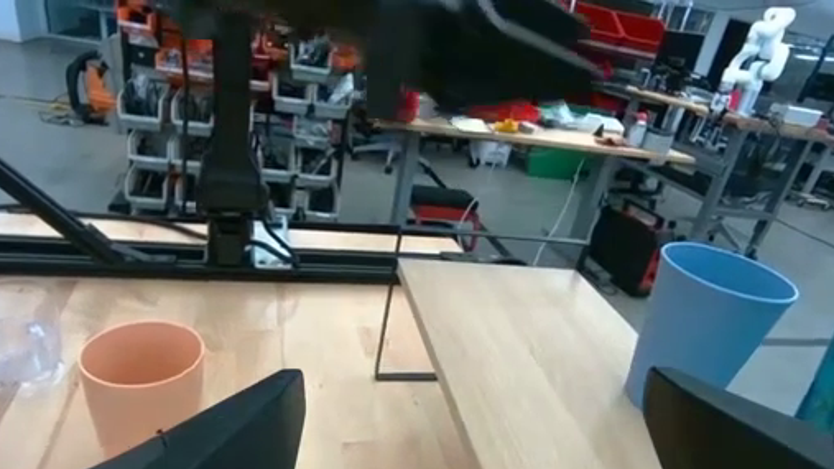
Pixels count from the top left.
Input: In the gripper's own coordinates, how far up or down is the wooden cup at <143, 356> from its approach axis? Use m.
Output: 0.119 down
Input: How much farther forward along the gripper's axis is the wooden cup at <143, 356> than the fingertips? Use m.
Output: 0.252
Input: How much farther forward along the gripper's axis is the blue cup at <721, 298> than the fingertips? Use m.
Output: 0.191
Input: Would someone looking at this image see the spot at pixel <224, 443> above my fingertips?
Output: no
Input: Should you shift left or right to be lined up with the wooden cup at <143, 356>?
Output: left
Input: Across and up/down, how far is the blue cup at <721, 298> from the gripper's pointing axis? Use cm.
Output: 16.2 right and 5.1 down
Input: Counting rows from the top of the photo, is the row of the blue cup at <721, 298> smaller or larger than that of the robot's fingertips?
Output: smaller
